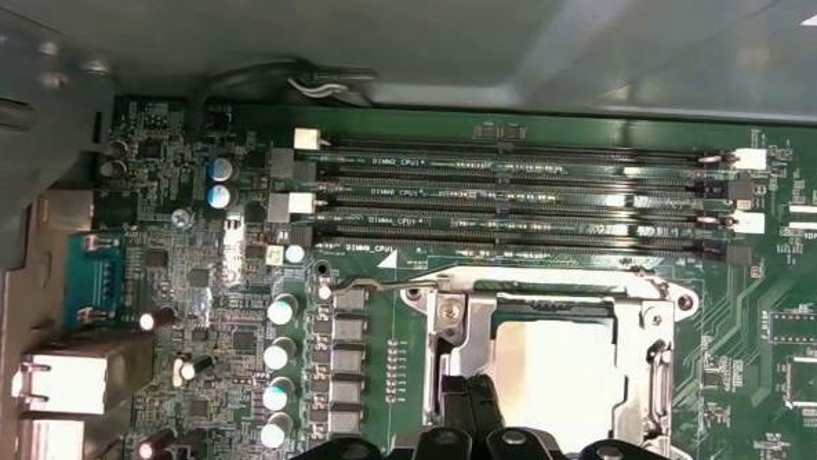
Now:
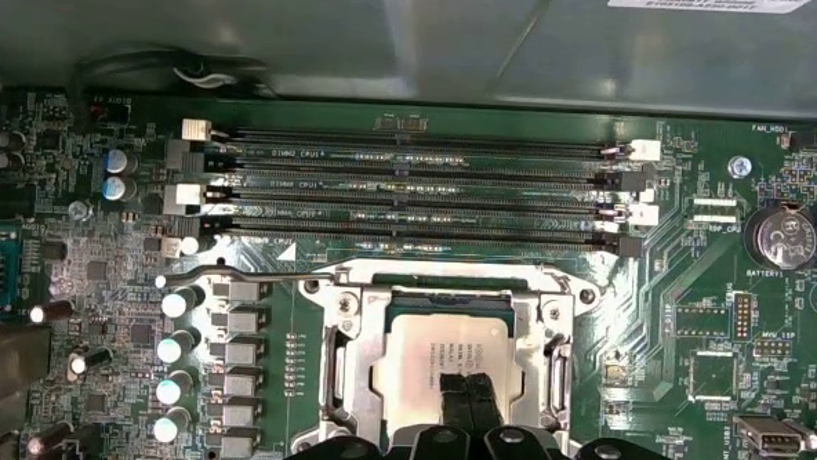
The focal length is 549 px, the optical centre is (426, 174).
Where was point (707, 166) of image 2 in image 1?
[802, 174]
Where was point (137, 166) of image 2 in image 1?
[238, 174]
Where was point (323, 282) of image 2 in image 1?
[426, 289]
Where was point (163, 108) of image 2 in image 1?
[262, 116]
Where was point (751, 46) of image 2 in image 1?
out of view
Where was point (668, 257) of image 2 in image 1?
[765, 264]
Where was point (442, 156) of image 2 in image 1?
[541, 165]
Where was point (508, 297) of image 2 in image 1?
[610, 304]
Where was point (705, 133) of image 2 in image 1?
[800, 141]
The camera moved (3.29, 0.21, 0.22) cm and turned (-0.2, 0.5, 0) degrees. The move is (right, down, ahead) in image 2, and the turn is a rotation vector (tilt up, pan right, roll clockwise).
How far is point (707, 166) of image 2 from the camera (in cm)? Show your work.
Same point in image 1: (802, 174)
Lens distortion: small
Corrected for the turn = (802, 174) rotated by (0.2, -0.5, 0) degrees = (795, 172)
Shift in x = 795 − 707 = 88 px
Pixels from centre = 795 − 426 = 369 px
Depth = (focal length × move right − pixels from centre × move ahead) ÷ shift = (549 × 3.29 − 369 × 0.22) ÷ 88 = (1806.21 − 81.18) ÷ 88 = 1725.03 ÷ 88 = 19.6 cm
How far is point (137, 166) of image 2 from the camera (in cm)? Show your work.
Same point in image 1: (238, 174)
Lens distortion: small
Corrected for the turn = (238, 174) rotated by (0.2, -0.5, 0) degrees = (233, 172)
Shift in x = 233 − 137 = 96 px
Pixels from centre = 233 − 426 = -193 px
Depth = (focal length × move right − pixels from centre × move ahead) ÷ shift = (549 × 3.29 − (-193) × 0.22) ÷ 96 = (1806.21 − (-42.46)) ÷ 96 = 1848.67 ÷ 96 = 19.3 cm
